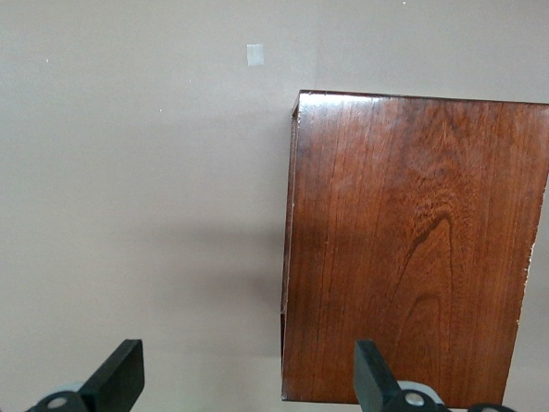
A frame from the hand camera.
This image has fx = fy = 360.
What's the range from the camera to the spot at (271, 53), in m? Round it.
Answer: roughly 0.54 m
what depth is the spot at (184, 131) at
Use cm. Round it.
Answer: roughly 56 cm
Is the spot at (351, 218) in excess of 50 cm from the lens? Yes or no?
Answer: no
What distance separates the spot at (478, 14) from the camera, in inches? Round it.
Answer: roughly 21 in
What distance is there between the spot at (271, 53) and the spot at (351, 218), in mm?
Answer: roughly 306 mm
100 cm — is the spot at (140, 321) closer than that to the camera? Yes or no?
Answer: yes
